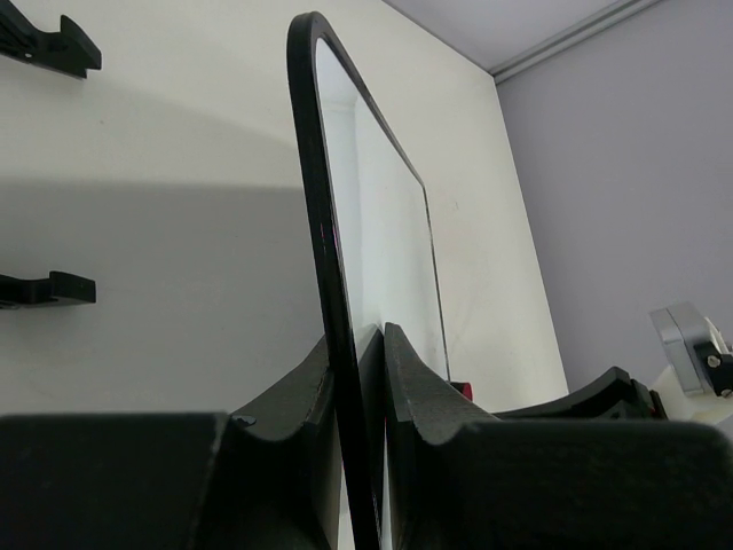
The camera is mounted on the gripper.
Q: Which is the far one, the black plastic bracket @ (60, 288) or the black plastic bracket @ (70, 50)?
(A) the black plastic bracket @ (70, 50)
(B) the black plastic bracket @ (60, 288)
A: A
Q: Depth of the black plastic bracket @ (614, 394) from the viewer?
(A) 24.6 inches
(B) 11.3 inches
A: B
